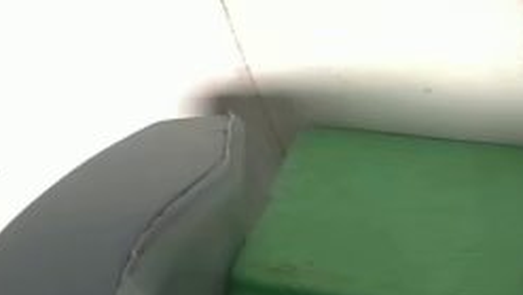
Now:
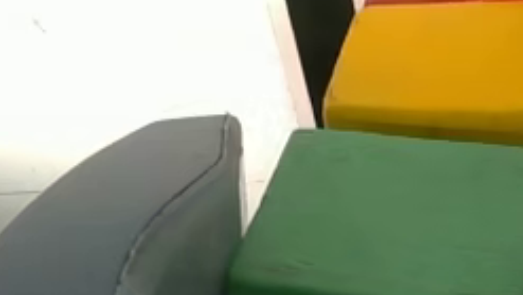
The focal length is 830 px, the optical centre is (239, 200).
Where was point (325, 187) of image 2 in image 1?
moved
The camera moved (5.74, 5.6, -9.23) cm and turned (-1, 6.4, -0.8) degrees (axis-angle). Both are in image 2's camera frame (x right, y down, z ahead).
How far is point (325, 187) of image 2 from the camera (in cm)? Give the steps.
Same point in image 1: it moved, so can't triangulate
Depth ≈ 12.1 cm
